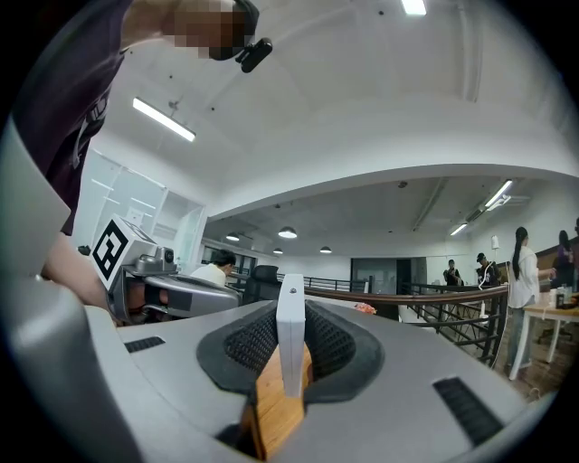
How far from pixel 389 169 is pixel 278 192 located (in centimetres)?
153.2

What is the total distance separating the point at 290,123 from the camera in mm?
2466

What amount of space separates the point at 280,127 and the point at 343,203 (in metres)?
3.229

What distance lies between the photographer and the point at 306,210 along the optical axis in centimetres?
536.3

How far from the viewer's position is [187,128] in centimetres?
172.7

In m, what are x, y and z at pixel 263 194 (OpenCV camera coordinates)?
(-0.470, -0.647, 2.285)

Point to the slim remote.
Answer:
(289, 335)

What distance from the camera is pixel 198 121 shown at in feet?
7.597

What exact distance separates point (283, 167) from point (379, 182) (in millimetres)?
1531

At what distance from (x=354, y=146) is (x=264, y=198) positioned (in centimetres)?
158.4

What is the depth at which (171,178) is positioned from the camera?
2.644 m

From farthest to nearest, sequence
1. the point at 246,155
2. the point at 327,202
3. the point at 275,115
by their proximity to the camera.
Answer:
the point at 327,202 → the point at 246,155 → the point at 275,115

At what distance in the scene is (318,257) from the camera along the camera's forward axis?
737.4cm

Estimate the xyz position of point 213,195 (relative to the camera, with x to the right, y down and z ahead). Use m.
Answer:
(-2.220, -1.046, 3.531)

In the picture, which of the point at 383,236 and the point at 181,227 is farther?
the point at 383,236

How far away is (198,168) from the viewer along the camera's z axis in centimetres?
318.6

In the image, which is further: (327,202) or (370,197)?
(327,202)

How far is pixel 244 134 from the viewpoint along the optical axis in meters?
2.776
